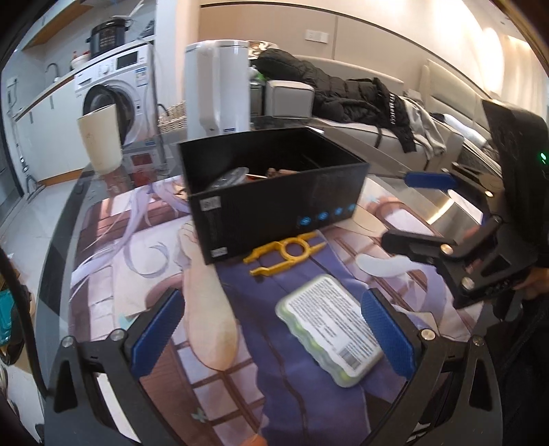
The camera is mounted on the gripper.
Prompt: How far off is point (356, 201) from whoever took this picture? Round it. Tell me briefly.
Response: The camera is 9 inches from point (356, 201).

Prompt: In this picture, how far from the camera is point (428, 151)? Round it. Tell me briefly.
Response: About 39 inches.

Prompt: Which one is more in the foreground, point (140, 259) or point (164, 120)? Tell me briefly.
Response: Looks like point (140, 259).

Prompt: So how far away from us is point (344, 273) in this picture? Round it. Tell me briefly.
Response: Its depth is about 7 inches.

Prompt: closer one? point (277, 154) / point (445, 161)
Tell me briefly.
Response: That would be point (277, 154).

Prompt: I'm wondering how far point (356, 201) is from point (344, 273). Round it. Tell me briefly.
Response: It's about 3 inches.

